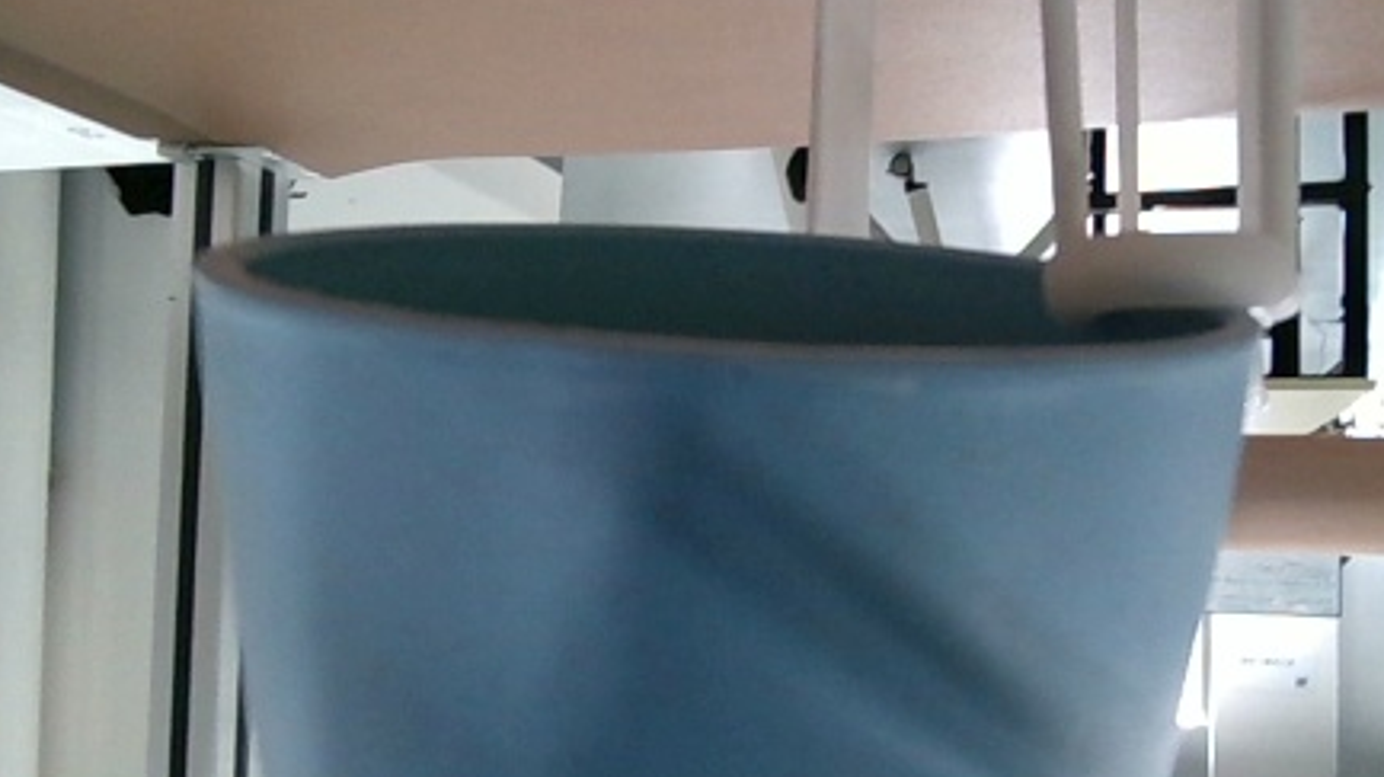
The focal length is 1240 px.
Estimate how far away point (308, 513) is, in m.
0.074
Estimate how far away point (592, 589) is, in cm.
6.9
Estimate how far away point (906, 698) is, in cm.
7.4
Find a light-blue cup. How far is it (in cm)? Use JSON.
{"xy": [720, 593], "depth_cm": 6.9}
